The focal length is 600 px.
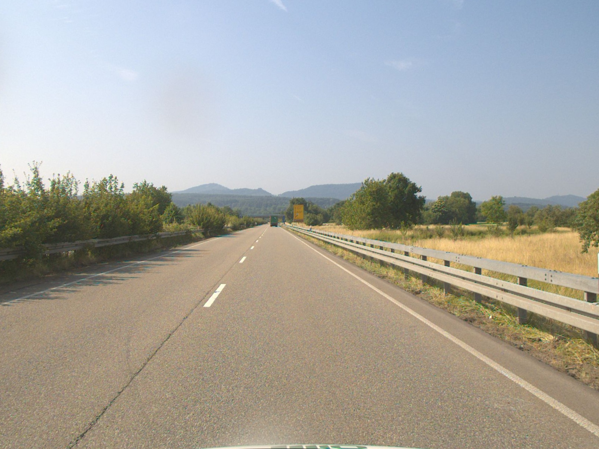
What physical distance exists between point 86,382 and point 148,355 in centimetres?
128

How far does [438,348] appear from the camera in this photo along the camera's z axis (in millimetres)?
7568

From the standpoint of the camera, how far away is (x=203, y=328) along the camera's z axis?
8.58 meters

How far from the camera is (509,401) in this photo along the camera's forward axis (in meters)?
5.38

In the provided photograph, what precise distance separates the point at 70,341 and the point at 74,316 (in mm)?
1997

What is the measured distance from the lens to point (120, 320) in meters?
9.26

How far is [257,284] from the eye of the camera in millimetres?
15025

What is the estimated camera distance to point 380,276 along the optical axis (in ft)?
57.7

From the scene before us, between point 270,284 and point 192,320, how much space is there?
5679mm

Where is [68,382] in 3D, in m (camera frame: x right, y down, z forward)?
(-2.18, 1.42, 5.66)

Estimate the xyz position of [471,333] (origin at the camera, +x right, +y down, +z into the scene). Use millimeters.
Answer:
(2460, 1488, 8733)

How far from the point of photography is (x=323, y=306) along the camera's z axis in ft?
36.2

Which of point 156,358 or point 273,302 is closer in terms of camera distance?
point 156,358

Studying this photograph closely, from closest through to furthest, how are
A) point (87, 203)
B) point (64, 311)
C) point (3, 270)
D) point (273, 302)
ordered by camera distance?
point (64, 311), point (273, 302), point (3, 270), point (87, 203)

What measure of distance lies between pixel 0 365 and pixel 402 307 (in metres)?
7.03

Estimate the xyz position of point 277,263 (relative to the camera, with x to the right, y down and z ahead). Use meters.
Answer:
(-0.82, 1.39, 22.59)

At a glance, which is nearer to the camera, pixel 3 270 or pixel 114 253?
pixel 3 270

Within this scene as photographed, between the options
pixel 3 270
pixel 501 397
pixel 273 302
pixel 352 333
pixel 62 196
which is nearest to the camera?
pixel 501 397

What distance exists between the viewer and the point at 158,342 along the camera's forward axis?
7.59 m

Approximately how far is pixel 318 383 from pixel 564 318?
336cm

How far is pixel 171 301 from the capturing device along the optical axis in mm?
11369

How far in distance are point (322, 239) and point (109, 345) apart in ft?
122

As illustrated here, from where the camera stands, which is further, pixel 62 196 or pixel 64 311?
pixel 62 196
